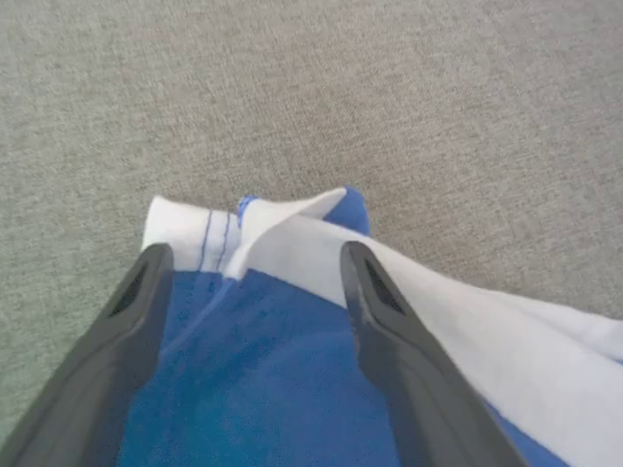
farther of pixel (270, 435) and pixel (579, 176): pixel (579, 176)
pixel (395, 236)–pixel (594, 178) distance: 82 millimeters
straight-line distance pixel (579, 176) to pixel (427, 250): 69 millimeters
measured depth of pixel (594, 178): 161 millimeters
farther of pixel (395, 236) and pixel (106, 406): pixel (395, 236)
nearer the camera, pixel (427, 250) or pixel (302, 310): pixel (302, 310)
Distance (pixel (270, 435), pixel (302, 310)): 30 millimeters
